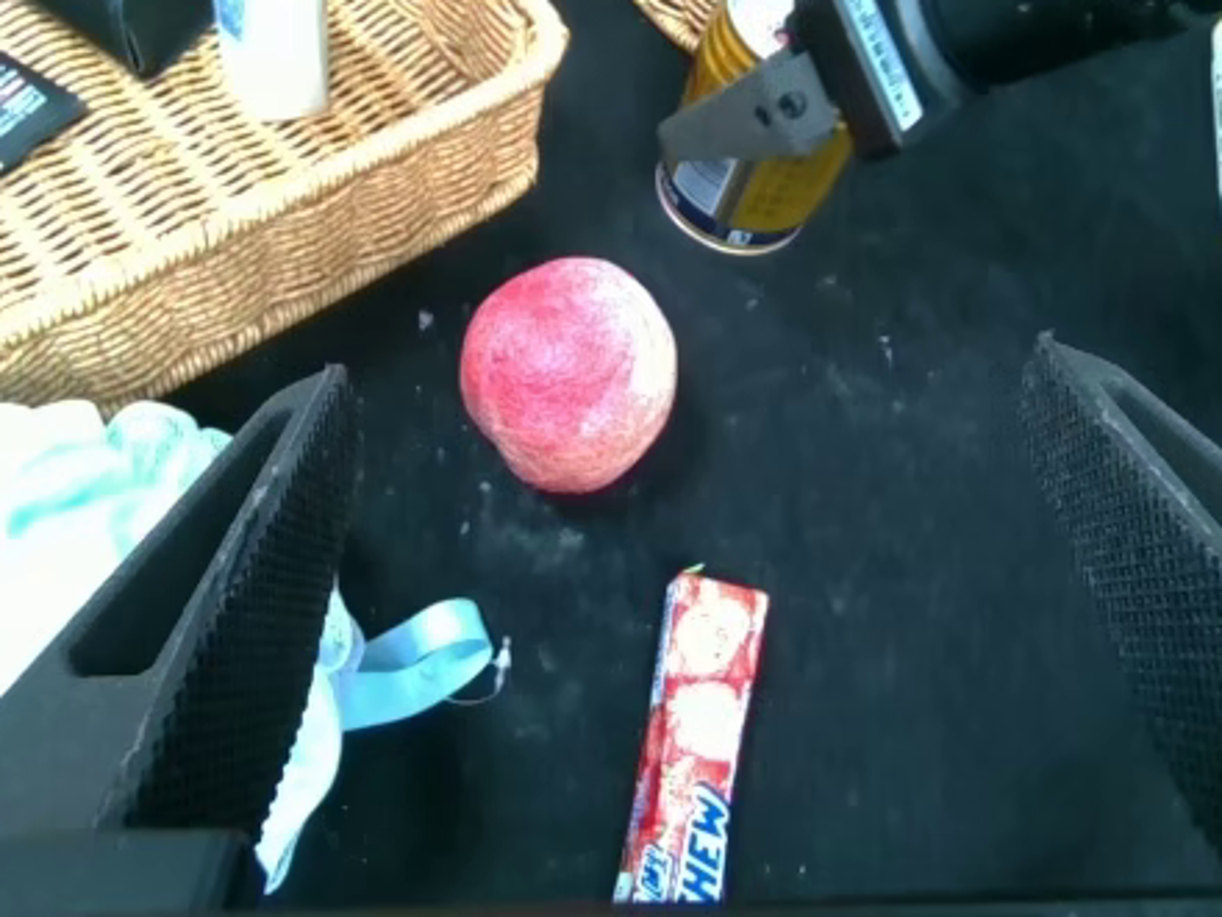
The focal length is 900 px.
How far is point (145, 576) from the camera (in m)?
0.084
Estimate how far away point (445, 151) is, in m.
0.295
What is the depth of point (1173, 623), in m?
0.091
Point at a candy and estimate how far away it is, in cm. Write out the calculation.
Pixel: (709, 637)
Edge pixels: (645, 735), (738, 752)
Size in the image = sqrt((738 - 645)**2 + (752 - 735)**2) = 95 px
Actual size ~ 2.7 cm
Distance from the camera = focal length * actual size / size in the image = 900 * 2.7 / 95 = 25.6 cm
